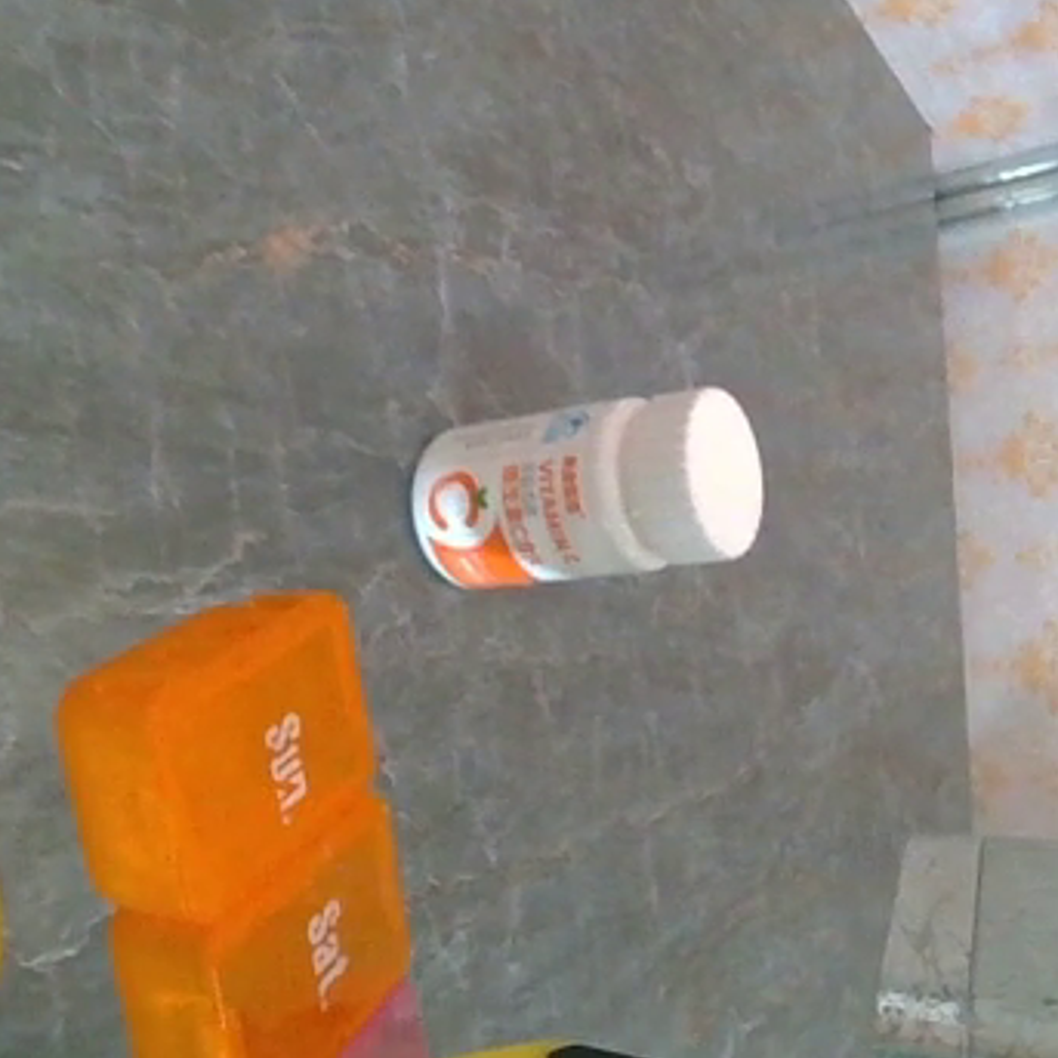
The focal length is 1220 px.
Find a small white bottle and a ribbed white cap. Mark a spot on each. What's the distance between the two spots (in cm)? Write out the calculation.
Small white bottle: pixel (630, 482), depth ≈ 28.0 cm
Ribbed white cap: pixel (692, 473), depth ≈ 27.4 cm
Offset in the image plane ≈ 1.4 cm
Depth offset = 28.0 − 27.4 = 0.6 cm
Distance = √(offset in the image plane² + depth offset²) = √(1.4² + 0.6²) = 1.5 cm
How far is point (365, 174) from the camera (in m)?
0.323
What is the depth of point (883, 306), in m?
0.687
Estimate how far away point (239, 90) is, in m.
0.288
